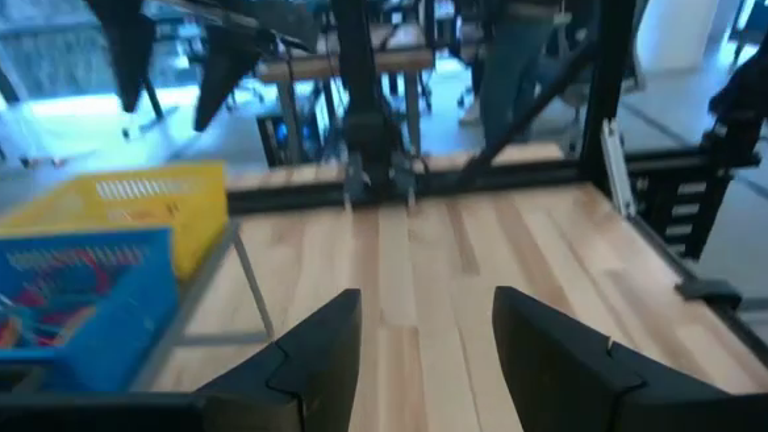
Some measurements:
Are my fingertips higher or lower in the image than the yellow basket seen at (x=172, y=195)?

Lower

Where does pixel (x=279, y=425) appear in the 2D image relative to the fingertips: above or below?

Below

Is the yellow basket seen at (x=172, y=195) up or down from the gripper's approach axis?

Down

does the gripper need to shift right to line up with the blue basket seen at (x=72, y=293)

No

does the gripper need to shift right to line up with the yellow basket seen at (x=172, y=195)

No

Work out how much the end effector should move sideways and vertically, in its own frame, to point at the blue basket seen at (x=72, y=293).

Left by 25.1 cm / down by 9.5 cm

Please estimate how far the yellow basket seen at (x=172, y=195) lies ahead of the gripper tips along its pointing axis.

27.9 cm

